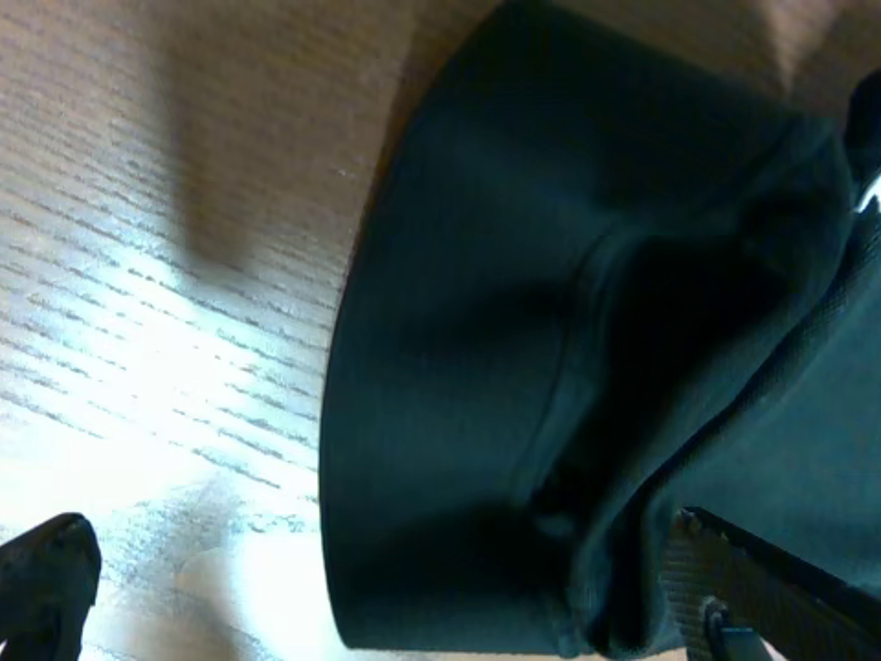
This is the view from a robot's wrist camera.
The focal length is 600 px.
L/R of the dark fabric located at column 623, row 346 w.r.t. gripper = Right
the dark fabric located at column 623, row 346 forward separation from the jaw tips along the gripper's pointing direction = 71 mm
